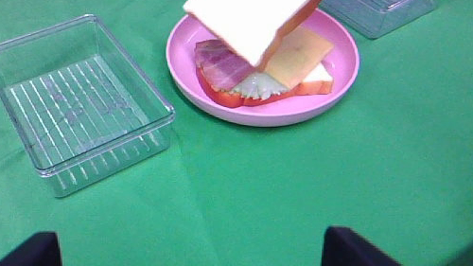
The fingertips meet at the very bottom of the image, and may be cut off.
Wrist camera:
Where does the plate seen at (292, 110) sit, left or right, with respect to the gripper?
Right
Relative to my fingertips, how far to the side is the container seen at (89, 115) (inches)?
4.0 in to the left
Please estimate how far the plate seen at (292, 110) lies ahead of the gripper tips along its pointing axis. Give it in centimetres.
About 36.6 cm
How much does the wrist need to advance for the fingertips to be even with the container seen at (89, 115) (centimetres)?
About 37.4 cm
